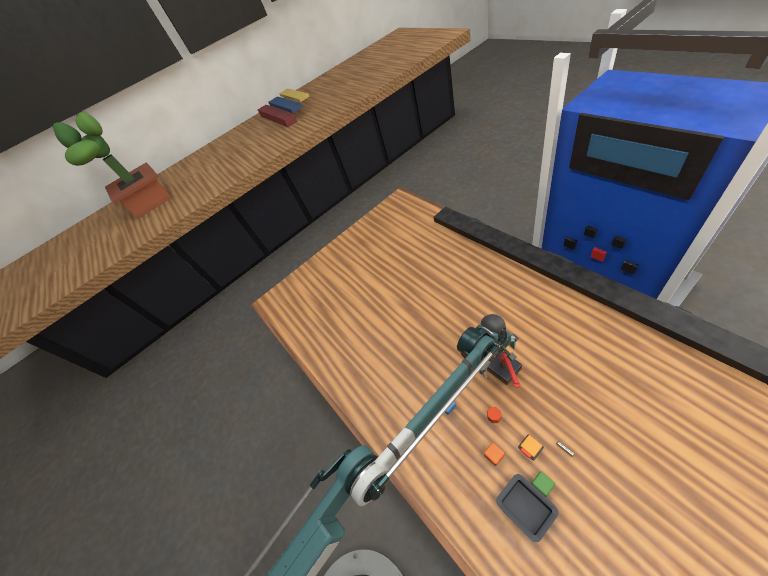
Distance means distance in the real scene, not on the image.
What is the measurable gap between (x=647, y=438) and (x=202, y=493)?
2.652 metres

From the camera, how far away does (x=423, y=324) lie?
5.805 feet

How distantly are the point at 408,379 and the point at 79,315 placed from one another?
2.987 metres

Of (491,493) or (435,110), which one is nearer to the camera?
(491,493)

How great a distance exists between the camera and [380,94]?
11.277ft

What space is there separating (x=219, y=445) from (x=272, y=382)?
1.878 feet

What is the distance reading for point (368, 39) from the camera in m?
4.606

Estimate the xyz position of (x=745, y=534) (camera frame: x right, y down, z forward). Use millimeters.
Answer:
(1107, 755, 1020)

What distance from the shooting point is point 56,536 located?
7.923 feet

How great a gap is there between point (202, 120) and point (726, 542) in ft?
16.350

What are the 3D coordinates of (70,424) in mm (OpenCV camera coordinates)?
(-2845, 1239, 3022)

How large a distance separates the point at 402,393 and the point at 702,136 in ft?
5.364

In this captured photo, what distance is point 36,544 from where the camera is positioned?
7.929 feet

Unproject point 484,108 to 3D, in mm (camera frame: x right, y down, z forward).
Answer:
(1372, -2450, 4546)

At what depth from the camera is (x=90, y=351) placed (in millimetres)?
3030

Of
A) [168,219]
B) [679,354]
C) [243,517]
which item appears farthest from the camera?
[168,219]

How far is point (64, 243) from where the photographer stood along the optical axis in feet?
10.104

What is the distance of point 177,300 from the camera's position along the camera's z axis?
3.325 m

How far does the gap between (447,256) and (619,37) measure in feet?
3.914

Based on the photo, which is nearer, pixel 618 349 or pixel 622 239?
pixel 618 349

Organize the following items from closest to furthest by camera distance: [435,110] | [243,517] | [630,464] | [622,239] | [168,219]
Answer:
[630,464] → [622,239] → [243,517] → [168,219] → [435,110]

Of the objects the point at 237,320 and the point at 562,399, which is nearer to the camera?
the point at 562,399

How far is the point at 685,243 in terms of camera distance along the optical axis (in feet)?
5.459
